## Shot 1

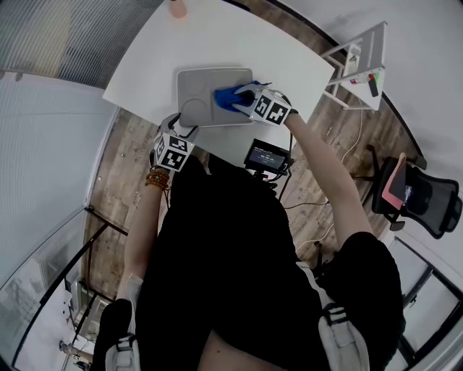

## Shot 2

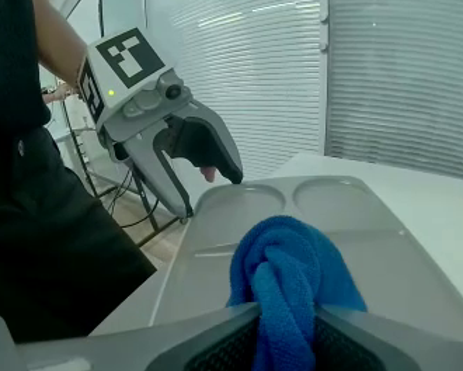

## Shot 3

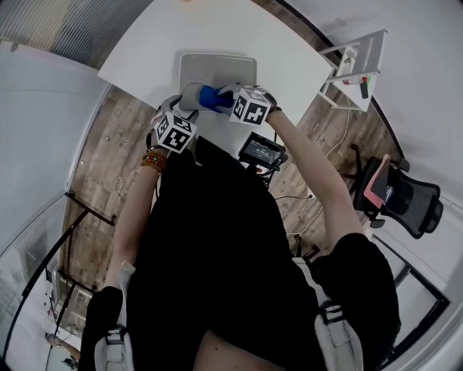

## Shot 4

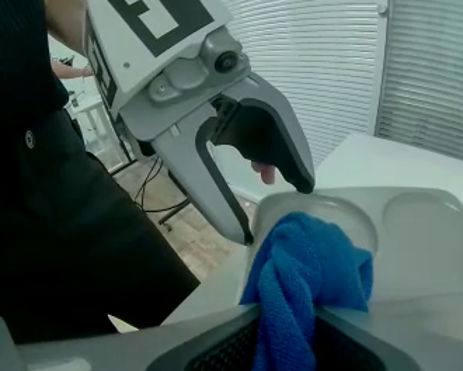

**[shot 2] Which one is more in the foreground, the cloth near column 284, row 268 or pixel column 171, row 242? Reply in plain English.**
It looks like the cloth near column 284, row 268 is nearer.

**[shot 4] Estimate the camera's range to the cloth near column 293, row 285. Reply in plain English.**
Its depth is about 9 cm.

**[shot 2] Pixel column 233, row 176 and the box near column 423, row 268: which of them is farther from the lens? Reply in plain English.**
Pixel column 233, row 176 is the more distant one.

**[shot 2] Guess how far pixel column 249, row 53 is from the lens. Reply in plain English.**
It's about 81 cm away.

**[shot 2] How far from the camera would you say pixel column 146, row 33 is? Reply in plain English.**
Maybe 19 cm.

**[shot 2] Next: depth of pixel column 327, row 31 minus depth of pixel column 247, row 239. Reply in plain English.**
The gap is 47 cm.

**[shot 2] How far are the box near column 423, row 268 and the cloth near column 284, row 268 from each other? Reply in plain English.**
It comes to 11 cm.

